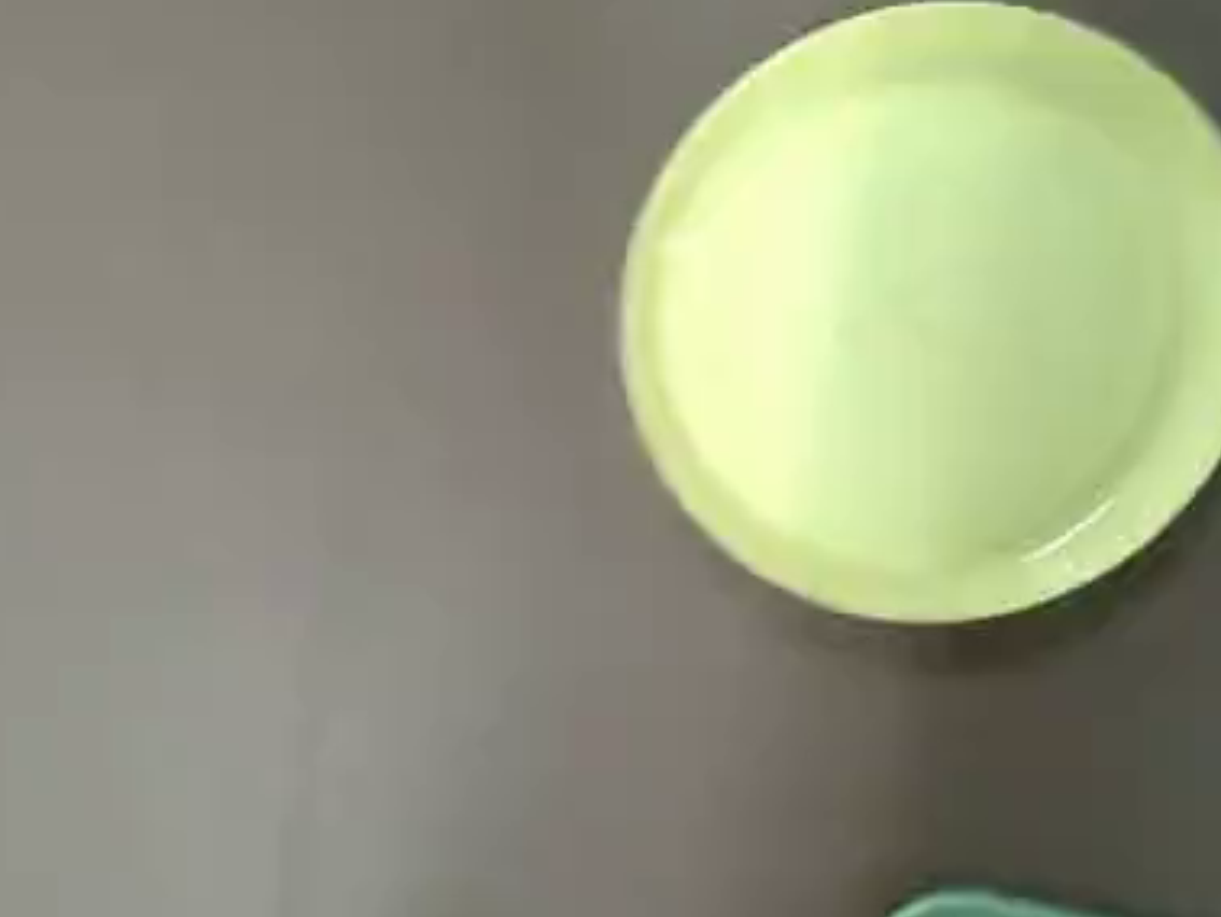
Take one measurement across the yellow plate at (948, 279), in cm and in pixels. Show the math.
True size ≈ 18.4 cm
Opposite edges: (944, 4), (944, 618)
Size in pixels = 618 − 4 = 614 px
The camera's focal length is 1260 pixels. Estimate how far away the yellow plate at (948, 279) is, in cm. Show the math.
Depth = focal length × true size / size in pixels = 1260 × 18.4 / 614 = 37.8 cm
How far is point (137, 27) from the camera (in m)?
0.433
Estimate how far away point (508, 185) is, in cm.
41.5
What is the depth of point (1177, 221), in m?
0.371
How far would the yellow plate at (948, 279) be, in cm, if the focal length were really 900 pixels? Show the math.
Depth = focal length × true size / size in pixels = 900 × 18.4 / 614 = 27.0 cm
